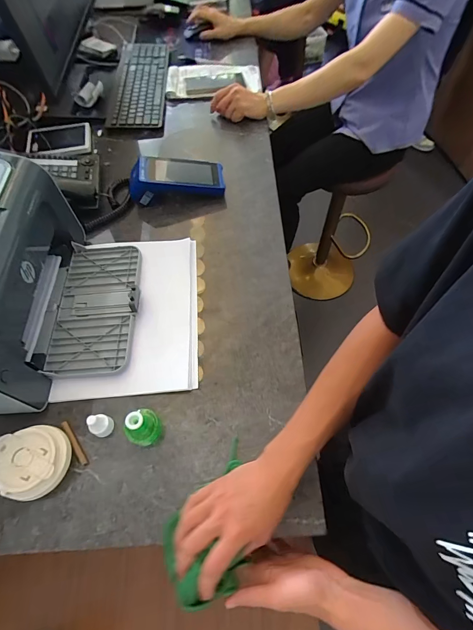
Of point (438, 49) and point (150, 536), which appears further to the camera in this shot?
point (438, 49)

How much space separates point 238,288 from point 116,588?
1.897 feet

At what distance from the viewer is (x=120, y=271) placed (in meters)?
0.57

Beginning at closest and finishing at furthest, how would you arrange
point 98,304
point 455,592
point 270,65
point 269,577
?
point 455,592 < point 269,577 < point 98,304 < point 270,65

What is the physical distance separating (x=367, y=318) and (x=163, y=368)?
11.47 inches

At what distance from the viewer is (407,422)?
255mm

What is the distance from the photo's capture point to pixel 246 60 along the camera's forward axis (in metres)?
1.12

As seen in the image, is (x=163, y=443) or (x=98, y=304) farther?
(x=98, y=304)

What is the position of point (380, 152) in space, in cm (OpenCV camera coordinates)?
(45.0, -50.3, 103.1)

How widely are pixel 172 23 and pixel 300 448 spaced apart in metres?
1.27

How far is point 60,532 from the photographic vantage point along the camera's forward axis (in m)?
0.38

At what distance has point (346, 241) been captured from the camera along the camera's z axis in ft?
5.23

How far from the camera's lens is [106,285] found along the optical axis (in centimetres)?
55.8

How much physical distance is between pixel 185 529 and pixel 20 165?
53.7 centimetres

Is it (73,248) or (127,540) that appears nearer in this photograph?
(127,540)

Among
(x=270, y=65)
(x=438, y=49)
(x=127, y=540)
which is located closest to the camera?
(x=127, y=540)

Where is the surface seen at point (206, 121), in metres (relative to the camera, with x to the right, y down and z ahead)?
(-0.073, -0.473, 0.832)

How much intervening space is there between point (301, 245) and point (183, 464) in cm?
152.1

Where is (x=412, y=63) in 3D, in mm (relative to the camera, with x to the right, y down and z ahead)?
(457, -651, 871)

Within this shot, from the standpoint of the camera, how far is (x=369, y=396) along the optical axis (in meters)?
0.34

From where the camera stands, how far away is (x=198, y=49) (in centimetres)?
100.5

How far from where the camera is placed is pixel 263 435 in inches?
17.03

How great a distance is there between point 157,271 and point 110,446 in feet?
0.96
